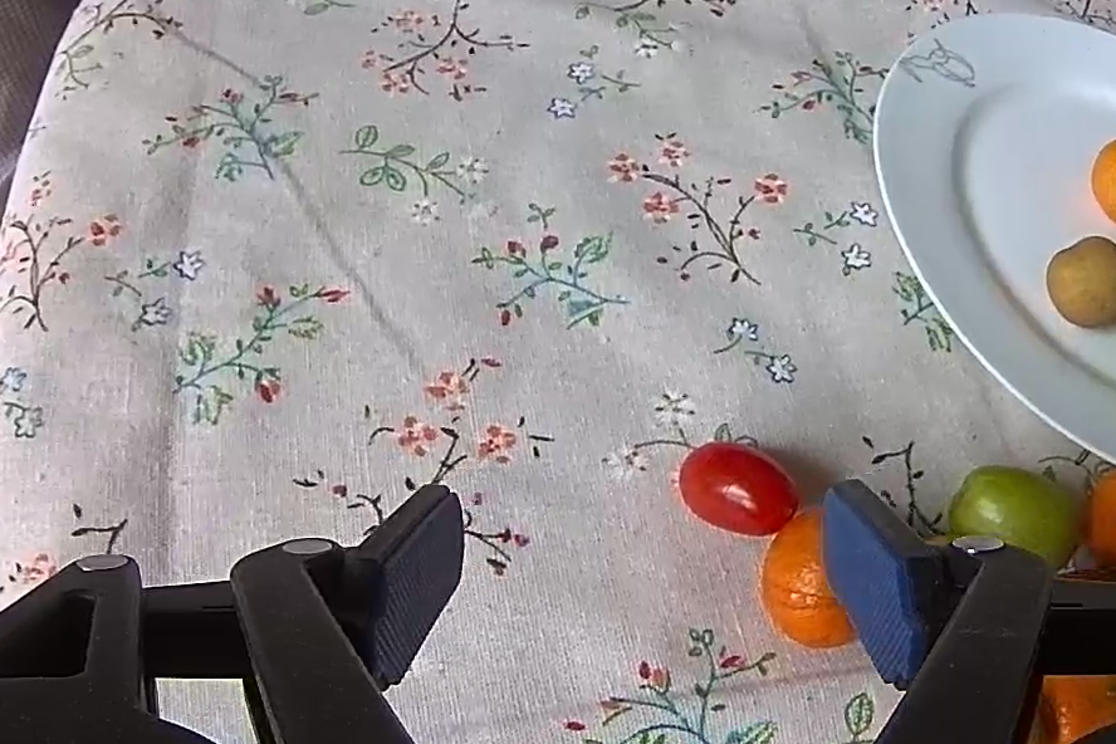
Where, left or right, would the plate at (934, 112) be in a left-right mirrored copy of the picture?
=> Left.
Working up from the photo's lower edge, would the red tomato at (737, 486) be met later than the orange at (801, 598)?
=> Yes.
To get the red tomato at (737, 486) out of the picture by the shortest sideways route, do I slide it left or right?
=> Right.
